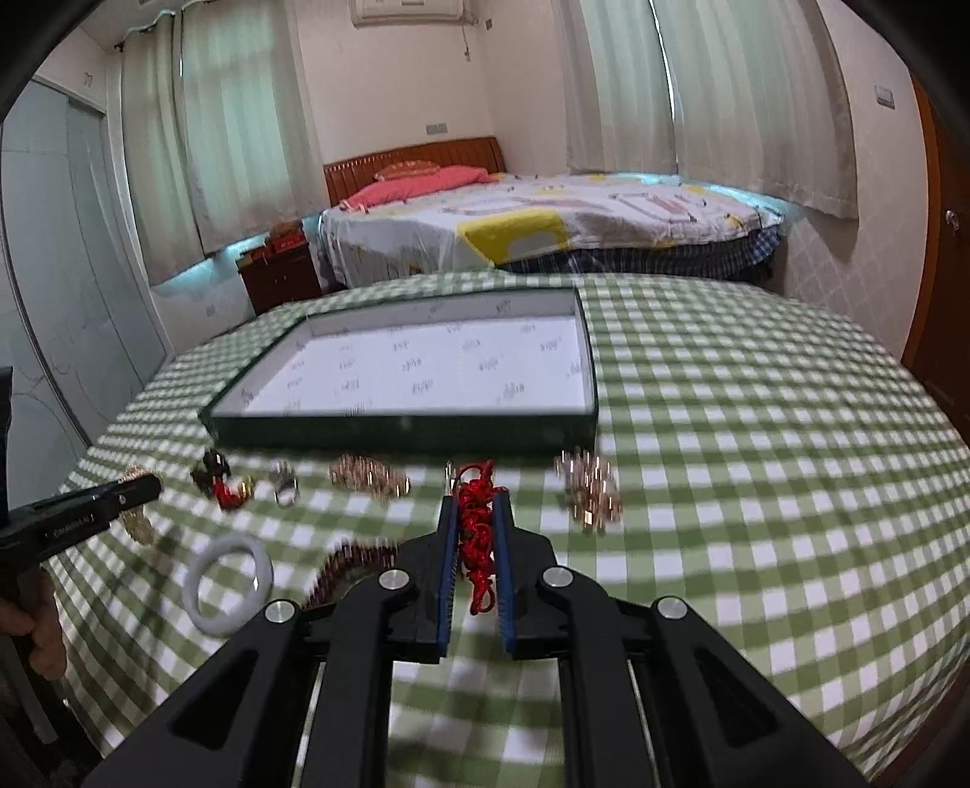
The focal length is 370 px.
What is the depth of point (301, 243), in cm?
187.1
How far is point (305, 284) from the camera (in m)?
2.006
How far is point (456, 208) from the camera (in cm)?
81.1
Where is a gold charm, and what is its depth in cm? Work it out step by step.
Pixel: (591, 482)
Edges: (570, 496), (615, 479)
Size in the image = sqrt((615 - 570)^2 + (496 - 479)^2) = 48 px
Physical size ≈ 2.5 cm
Distance from the camera = focal length * physical size / size in the image = 370 * 2.5 / 48 = 19.3 cm
